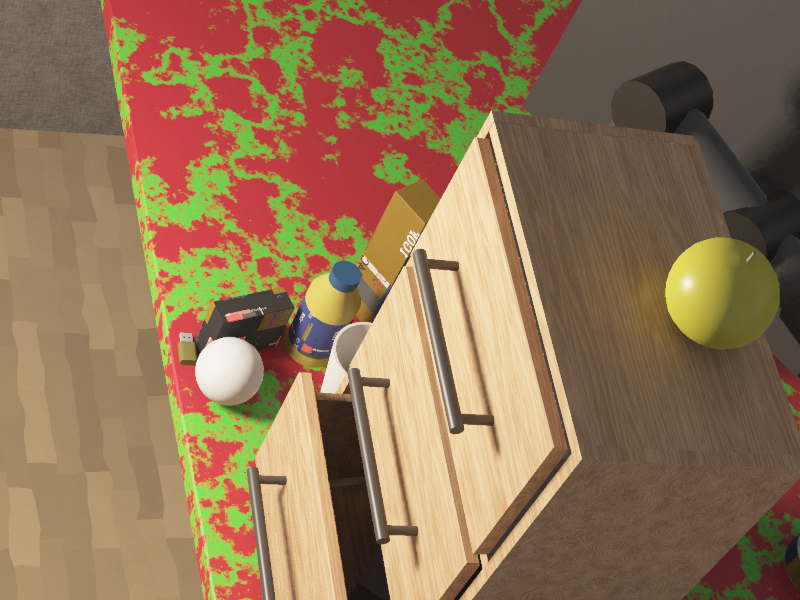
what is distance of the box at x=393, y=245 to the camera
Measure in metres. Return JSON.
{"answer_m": 1.72}

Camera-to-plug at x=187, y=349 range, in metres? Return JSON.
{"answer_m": 1.69}

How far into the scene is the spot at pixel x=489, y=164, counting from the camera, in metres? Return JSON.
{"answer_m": 1.29}

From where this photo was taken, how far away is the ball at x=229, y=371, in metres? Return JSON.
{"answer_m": 1.63}

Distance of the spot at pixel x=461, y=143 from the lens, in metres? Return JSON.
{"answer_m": 2.03}

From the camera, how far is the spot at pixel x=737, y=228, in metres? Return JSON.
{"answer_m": 1.52}

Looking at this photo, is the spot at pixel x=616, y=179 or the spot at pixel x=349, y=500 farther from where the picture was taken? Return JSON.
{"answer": "spot at pixel x=349, y=500"}

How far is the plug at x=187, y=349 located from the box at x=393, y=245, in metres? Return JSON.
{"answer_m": 0.23}

